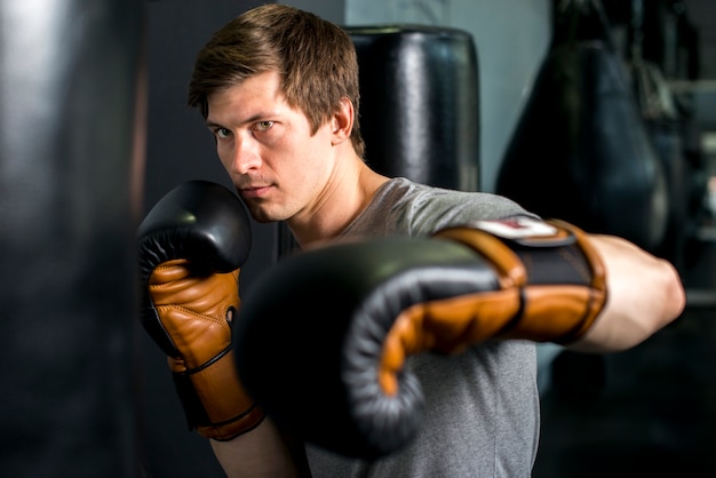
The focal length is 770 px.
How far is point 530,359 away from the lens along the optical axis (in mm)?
914

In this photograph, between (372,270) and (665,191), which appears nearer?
(372,270)

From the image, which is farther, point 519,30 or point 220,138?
point 519,30

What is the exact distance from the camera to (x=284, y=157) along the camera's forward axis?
1043 mm

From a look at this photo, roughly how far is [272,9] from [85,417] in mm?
768

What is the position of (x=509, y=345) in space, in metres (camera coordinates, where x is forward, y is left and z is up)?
(0.87, -0.17, -0.12)

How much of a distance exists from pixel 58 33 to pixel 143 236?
0.55 metres

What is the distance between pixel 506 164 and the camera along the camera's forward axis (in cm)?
300

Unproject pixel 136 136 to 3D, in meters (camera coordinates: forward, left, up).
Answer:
(0.48, 0.14, 0.06)

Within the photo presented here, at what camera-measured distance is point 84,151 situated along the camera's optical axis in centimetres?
44

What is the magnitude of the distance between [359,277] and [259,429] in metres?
0.71

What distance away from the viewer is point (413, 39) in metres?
1.75

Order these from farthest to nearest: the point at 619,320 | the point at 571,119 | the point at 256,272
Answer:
the point at 571,119
the point at 256,272
the point at 619,320

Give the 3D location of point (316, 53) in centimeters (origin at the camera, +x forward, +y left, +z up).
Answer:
(110, 6, 26)

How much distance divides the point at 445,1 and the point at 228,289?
230 cm

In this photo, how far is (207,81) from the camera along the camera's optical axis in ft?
3.41

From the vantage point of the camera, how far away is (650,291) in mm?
635

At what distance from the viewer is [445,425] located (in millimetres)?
853

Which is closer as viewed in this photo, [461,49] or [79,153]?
[79,153]

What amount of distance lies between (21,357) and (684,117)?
156 inches

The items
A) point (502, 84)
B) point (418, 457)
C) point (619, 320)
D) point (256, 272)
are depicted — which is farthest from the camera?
point (502, 84)

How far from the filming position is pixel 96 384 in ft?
1.49

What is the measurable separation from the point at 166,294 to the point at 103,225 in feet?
1.79
